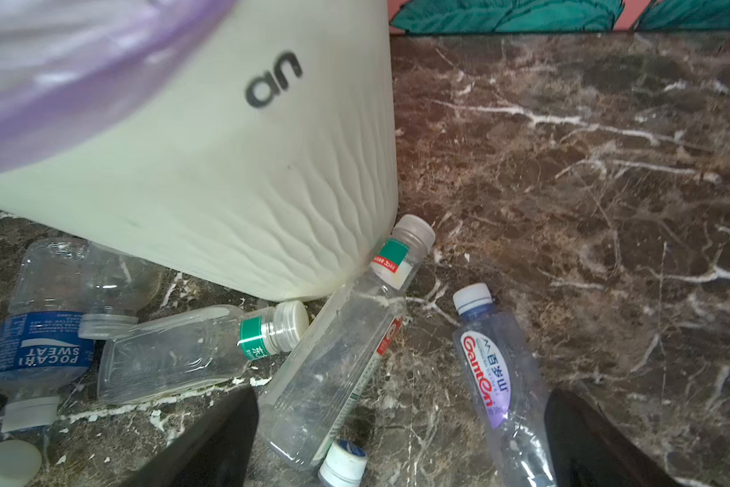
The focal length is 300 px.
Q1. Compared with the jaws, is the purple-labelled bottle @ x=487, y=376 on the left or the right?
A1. Pretty sure it's right.

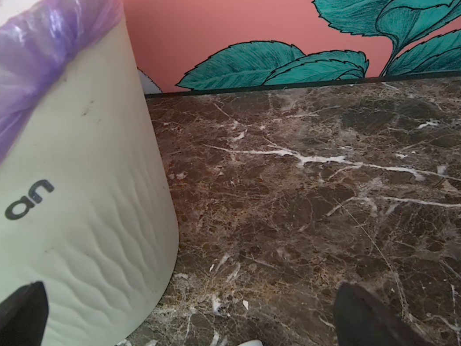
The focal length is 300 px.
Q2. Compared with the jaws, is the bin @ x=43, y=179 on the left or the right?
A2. Pretty sure it's left.

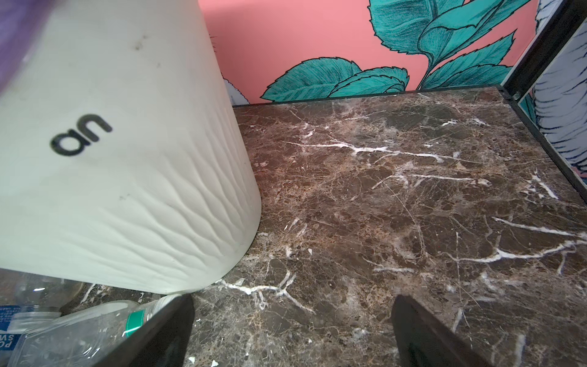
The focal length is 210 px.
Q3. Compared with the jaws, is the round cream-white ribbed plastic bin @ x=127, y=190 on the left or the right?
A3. Pretty sure it's left.

